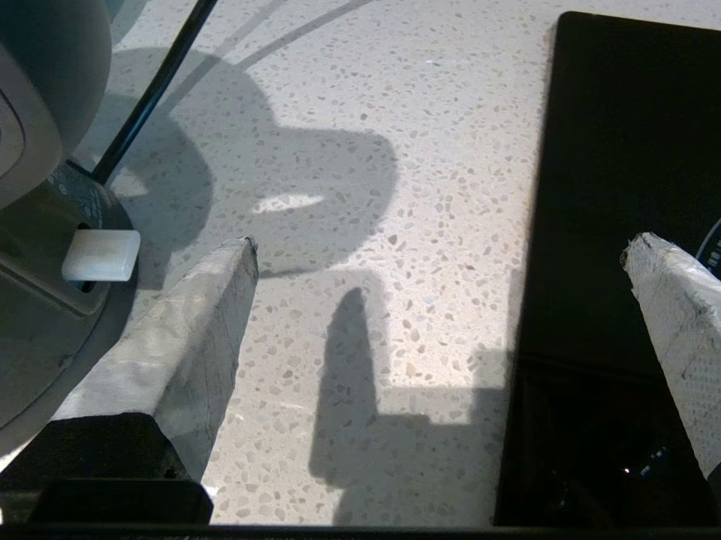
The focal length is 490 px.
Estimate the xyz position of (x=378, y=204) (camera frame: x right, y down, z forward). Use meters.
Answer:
(0.008, -0.029, 0.217)

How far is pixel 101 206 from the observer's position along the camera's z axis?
19.6 centimetres

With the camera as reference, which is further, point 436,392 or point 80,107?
point 436,392

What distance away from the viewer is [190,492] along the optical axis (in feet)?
0.224

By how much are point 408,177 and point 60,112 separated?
15.2 centimetres

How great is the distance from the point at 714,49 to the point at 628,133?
82mm

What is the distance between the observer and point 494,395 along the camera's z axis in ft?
0.572

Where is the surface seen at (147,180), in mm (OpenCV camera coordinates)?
(-98, -42, 234)

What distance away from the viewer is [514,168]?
0.722ft

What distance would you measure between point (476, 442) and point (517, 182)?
0.116 meters

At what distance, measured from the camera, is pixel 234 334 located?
0.372 feet

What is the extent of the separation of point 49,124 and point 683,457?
201 millimetres

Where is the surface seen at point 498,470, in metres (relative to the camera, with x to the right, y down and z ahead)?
(0.048, 0.069, 0.163)

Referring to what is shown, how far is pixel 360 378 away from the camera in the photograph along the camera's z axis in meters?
0.182

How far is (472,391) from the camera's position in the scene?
0.176 meters

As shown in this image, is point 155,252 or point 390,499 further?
point 155,252

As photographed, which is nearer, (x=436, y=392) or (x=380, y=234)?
(x=436, y=392)

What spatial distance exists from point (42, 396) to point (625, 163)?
0.252 metres

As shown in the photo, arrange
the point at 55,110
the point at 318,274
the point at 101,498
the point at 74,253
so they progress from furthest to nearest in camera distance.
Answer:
the point at 318,274 > the point at 74,253 > the point at 55,110 > the point at 101,498

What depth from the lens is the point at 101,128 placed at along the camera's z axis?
0.253 m

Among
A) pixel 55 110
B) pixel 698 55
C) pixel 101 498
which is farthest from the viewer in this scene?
pixel 698 55

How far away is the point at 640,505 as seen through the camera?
0.151m

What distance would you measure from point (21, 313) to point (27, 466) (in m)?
0.098
